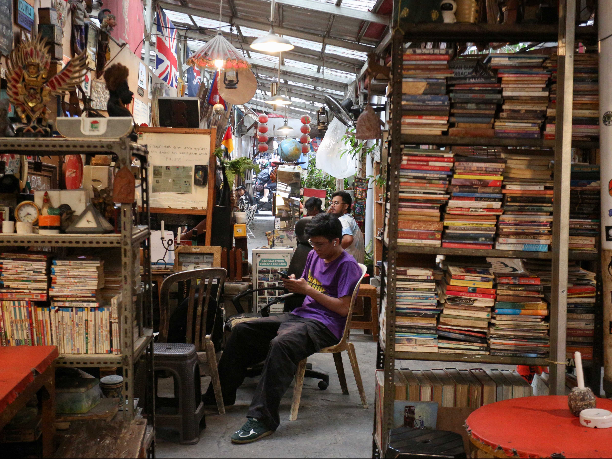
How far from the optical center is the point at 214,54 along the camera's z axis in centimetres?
591

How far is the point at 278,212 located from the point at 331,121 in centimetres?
351

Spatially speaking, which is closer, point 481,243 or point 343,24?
point 481,243

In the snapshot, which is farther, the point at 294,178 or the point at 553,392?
the point at 294,178

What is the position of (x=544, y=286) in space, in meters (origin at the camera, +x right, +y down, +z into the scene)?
(1.18, 0.29, 2.81)

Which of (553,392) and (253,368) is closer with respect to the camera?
(553,392)

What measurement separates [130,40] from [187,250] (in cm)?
232

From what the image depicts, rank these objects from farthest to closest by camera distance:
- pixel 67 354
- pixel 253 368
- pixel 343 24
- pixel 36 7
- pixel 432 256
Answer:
pixel 343 24 → pixel 253 368 → pixel 36 7 → pixel 432 256 → pixel 67 354

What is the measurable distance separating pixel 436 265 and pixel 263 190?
18.9 metres

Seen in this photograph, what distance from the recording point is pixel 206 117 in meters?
6.28

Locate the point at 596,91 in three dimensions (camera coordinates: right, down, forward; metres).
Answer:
(1.38, -0.66, 2.68)

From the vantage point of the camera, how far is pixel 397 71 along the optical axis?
2.62 m

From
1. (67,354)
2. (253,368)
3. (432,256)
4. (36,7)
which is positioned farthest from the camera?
(253,368)

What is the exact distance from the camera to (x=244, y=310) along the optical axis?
5157 mm

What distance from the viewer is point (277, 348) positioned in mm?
3503

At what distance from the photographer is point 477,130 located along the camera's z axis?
2.68 metres

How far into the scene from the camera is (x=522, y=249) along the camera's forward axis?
2.69m

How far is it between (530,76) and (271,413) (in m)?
2.36

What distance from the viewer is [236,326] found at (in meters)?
3.86

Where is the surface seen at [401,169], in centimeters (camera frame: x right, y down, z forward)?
(46, -28, 268)

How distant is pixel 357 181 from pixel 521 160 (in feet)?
20.0

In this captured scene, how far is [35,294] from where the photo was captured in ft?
8.07

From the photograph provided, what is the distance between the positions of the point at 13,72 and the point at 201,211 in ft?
8.49
